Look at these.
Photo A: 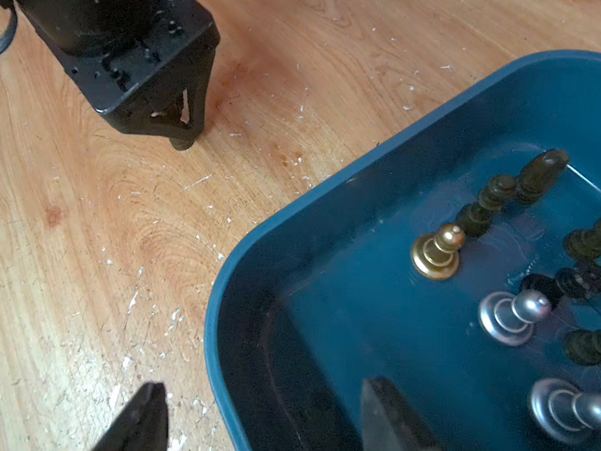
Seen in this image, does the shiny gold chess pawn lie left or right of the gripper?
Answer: Right.
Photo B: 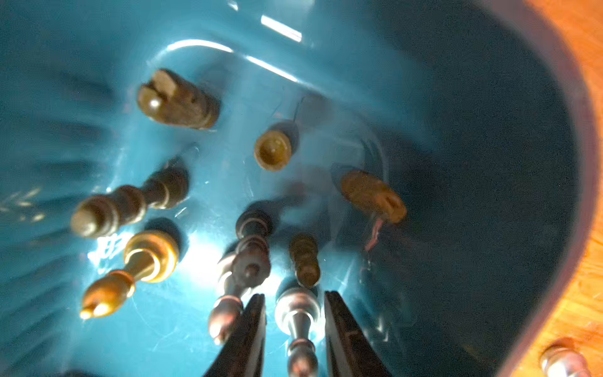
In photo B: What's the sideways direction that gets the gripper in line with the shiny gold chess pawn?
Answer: Left.
